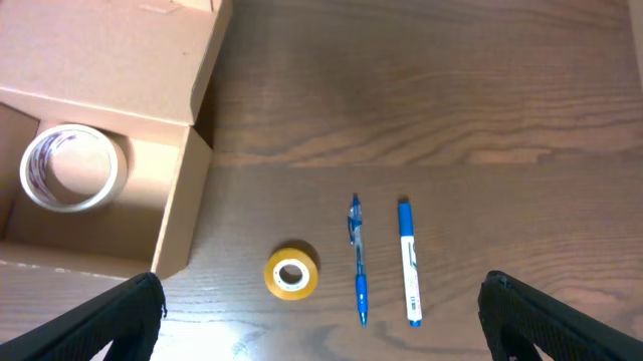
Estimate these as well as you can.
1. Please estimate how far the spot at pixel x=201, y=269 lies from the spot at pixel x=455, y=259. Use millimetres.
295 millimetres
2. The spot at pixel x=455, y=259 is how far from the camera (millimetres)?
391 millimetres
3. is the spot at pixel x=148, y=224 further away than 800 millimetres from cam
nope
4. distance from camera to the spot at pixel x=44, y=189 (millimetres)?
333 millimetres
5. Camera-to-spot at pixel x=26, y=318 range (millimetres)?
328 millimetres
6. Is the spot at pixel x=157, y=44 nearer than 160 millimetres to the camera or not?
nope
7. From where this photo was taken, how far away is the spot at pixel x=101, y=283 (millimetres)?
341 millimetres
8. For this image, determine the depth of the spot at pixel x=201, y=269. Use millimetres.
354 millimetres
